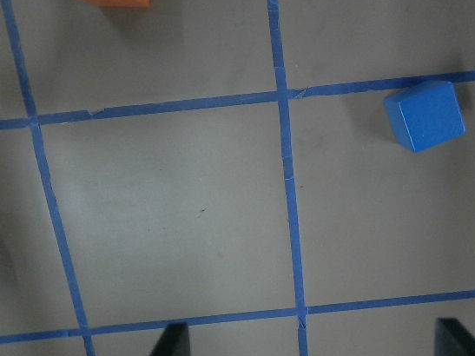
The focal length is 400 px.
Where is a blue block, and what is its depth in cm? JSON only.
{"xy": [423, 112], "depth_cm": 35.2}
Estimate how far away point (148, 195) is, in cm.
42.1
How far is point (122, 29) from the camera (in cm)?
37.8
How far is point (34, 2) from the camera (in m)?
0.370
